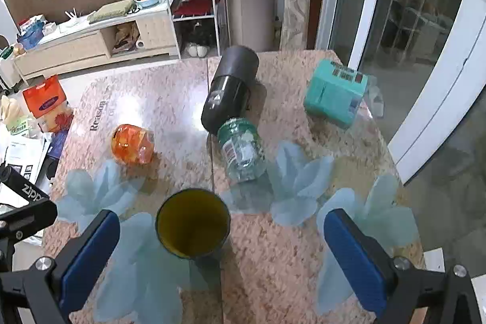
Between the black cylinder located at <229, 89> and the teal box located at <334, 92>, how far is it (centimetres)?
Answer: 17.1 centimetres.
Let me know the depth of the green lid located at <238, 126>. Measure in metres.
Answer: 0.356 metres.
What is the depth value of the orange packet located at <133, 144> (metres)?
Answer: 0.361 metres.
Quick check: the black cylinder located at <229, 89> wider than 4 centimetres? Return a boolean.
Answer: True
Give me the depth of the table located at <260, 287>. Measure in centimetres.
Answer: 28.0 centimetres.
